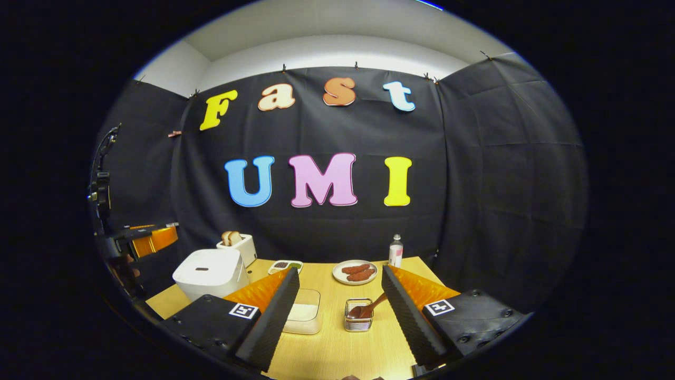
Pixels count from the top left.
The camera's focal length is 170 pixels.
Range to the small bottle at (395, 252) (mm)? -> About 661 mm
The point at (374, 258) or the rice cooker at (211, 272): which one is farther away from the camera? -> The point at (374, 258)
Taking 2300 mm as the threshold, is the point at (421, 130) beyond it from the camera? (yes/no) -> No
does the camera sit more than 230 mm from the point at (324, 292)
(yes/no) -> Yes
